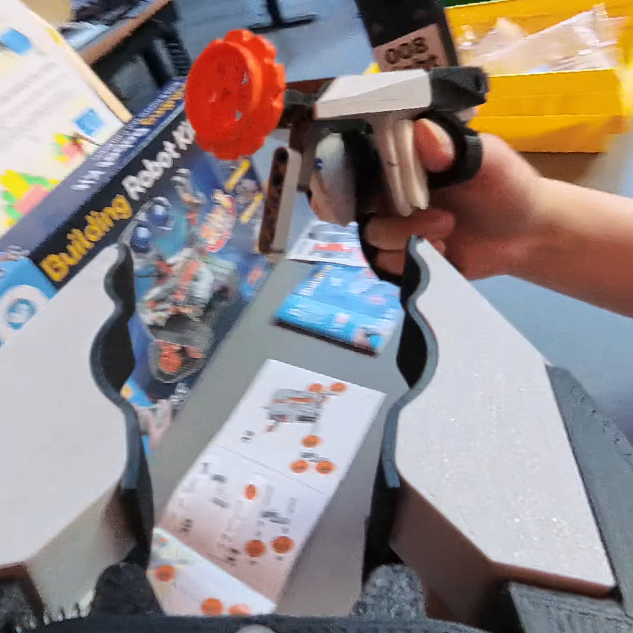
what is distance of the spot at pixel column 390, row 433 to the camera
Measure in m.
0.081 m
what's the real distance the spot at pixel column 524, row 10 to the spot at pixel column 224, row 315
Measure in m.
0.559 m
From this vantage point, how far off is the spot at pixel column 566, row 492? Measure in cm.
7.4 cm
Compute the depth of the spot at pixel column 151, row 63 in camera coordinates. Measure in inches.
94.1 in
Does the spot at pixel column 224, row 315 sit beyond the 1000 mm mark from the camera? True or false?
false
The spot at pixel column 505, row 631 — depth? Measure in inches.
2.5 in
